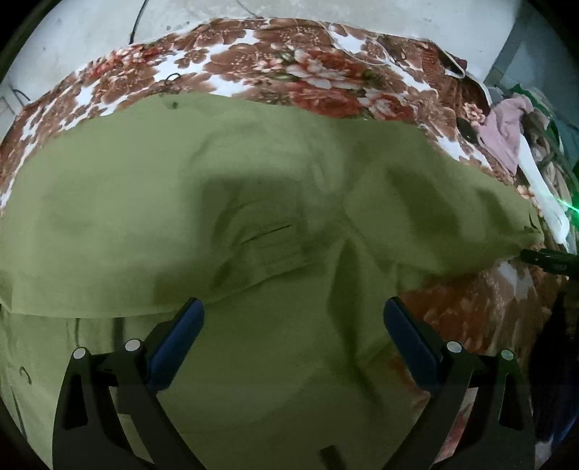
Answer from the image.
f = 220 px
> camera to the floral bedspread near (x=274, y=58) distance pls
~38.3cm
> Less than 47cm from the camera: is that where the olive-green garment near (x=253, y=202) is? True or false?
True
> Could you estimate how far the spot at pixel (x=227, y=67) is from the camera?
~36.3cm
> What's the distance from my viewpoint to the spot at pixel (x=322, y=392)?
~14.6cm
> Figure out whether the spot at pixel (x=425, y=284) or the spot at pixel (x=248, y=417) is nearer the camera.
The spot at pixel (x=248, y=417)
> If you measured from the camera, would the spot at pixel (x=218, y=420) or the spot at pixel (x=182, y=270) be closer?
The spot at pixel (x=218, y=420)
